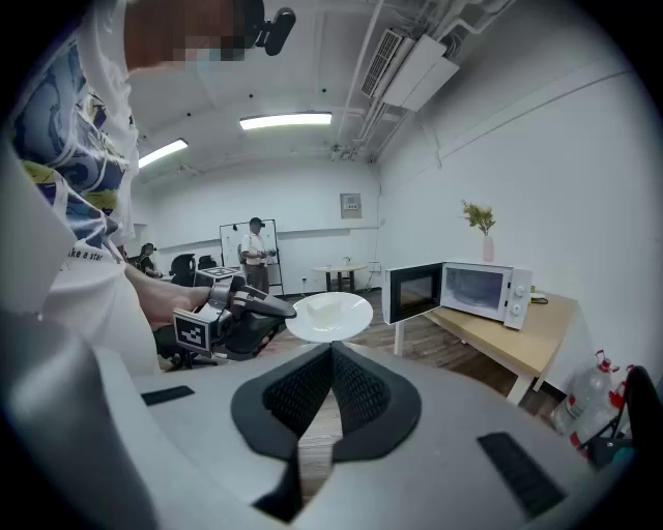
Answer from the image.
From where this photo was taken, how far away is the white microwave at (476, 290) in meters? Answer in JSON.
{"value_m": 0.72}
Along the viewing direction, how far away is the plate at (329, 315) in meters? Answer in JSON.
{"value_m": 0.26}
Need to know if the spot at (344, 396) is further from the camera than the spot at (192, 272). Answer in JSON.
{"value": false}
The spot at (394, 122) — depth in meters? Answer in JSON.
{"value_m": 1.96}
Work out how far the spot at (436, 164) is from the camera's viewpoint. [meters] Answer in JSON.
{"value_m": 1.57}
The white microwave at (476, 290) and the plate at (329, 315): distance in meters? Answer in JSON.
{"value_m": 0.95}
What's the length of the vector from the spot at (251, 158) to the spot at (436, 164) in meters? Answer in JSON.
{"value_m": 3.22}
